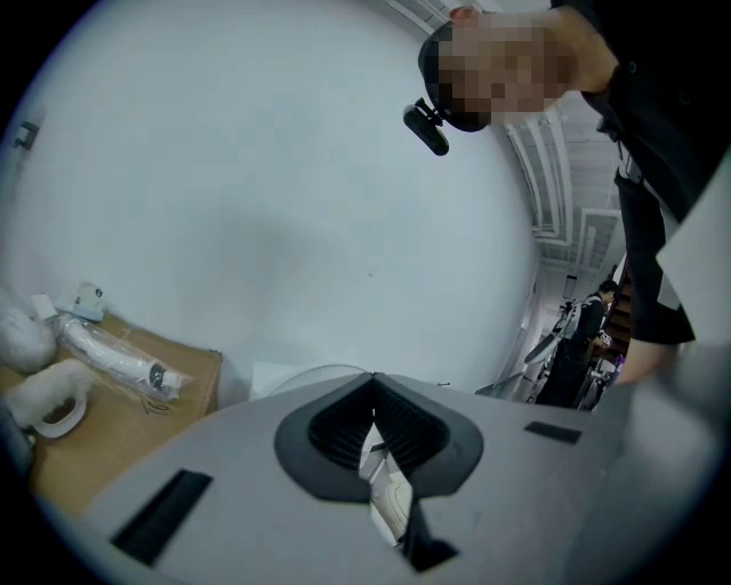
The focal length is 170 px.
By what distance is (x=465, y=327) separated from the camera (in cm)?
106.6

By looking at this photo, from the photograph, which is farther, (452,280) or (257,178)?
(452,280)

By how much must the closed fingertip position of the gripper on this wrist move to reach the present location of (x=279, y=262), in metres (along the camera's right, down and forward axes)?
(-0.254, -0.129, 0.334)

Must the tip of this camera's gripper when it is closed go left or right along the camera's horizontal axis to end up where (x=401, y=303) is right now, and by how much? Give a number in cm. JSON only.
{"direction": "right", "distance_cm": 13.2}

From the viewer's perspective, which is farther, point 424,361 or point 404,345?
point 424,361

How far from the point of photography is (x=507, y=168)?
3.549 ft

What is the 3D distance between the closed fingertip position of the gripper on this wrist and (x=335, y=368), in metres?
0.279

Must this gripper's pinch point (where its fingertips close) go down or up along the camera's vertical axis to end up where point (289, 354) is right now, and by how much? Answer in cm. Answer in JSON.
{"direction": "down", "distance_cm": 15.7}

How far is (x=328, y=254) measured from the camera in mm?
513

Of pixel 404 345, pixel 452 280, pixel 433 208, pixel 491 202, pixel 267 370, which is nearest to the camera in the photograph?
pixel 267 370

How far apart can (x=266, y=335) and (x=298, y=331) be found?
0.320 feet

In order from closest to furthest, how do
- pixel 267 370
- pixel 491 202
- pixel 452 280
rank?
pixel 267 370
pixel 452 280
pixel 491 202

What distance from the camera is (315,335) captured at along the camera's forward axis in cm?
54.4

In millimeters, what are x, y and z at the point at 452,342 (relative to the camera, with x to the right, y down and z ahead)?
(544, 339, 1016)

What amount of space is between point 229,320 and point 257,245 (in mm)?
224

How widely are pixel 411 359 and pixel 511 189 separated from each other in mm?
1692

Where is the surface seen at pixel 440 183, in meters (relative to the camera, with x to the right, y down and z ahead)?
(0.334, -0.492, 0.691)

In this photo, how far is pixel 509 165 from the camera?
1.107 metres

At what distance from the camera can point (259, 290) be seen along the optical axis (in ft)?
1.417

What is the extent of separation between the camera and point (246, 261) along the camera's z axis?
398 mm

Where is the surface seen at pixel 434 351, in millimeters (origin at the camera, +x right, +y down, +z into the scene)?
(383, 357, 926)

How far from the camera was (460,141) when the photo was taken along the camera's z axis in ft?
2.347

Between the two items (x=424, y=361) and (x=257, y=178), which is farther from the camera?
(x=424, y=361)

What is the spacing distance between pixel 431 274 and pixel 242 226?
2.427 ft

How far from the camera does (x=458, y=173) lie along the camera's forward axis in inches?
29.38

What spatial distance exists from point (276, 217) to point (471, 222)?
3.208 feet

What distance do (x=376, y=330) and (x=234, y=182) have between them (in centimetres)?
67.1
